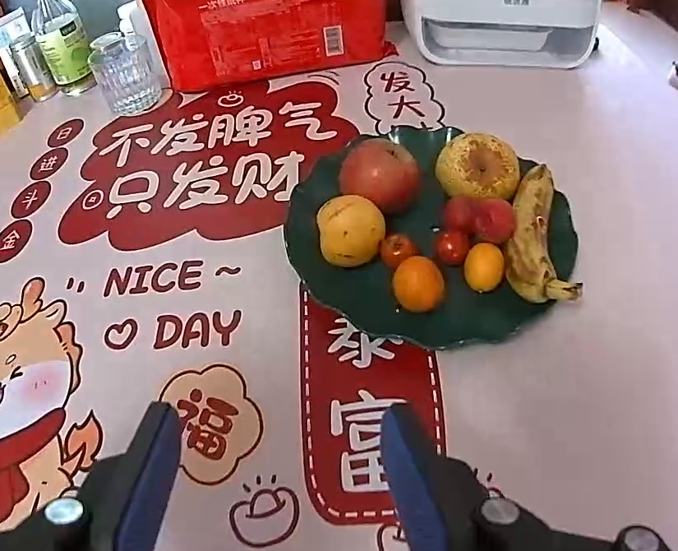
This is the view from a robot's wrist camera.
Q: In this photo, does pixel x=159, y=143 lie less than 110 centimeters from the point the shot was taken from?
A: yes
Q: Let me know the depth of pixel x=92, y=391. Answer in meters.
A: 0.345 meters
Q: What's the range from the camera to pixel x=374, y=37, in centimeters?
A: 58.5 centimeters
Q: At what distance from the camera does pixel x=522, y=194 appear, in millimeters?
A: 386 millimeters
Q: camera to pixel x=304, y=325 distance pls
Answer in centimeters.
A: 37.2 centimeters
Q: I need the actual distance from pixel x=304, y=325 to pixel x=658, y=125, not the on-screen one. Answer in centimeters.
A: 49.2 centimeters
